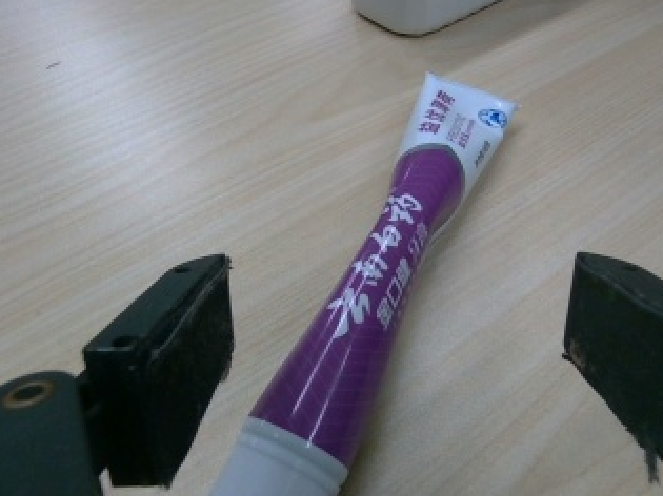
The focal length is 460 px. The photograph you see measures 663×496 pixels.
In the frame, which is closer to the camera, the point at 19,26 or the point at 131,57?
the point at 131,57

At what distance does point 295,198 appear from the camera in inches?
7.71

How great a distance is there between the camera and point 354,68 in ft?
0.834

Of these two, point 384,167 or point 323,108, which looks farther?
point 323,108

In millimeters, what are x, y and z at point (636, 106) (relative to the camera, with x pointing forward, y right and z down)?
(213, 150, -70)

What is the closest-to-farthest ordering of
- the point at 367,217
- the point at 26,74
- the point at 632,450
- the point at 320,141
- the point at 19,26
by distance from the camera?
1. the point at 632,450
2. the point at 367,217
3. the point at 320,141
4. the point at 26,74
5. the point at 19,26

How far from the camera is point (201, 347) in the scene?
0.277ft

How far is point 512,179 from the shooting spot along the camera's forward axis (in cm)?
19.0

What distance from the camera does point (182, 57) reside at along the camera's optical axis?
27.8cm

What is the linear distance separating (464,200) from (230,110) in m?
0.131

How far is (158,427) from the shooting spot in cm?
6.9

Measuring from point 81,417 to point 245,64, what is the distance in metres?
0.245

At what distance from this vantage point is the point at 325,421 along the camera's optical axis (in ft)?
0.360

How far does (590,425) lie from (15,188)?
0.250 metres

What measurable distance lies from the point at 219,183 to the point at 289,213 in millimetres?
38

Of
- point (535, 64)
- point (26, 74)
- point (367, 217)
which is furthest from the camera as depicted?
point (26, 74)

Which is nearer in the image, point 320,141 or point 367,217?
point 367,217

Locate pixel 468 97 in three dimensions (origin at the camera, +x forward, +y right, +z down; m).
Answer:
(0.200, 0.061, -0.067)

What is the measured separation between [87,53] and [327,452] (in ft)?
0.955

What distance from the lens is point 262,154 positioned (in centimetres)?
21.6

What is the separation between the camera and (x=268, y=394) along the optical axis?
11.6 cm

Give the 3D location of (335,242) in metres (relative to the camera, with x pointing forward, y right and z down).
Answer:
(0.179, 0.002, -0.002)

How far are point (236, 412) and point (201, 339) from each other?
6.7cm
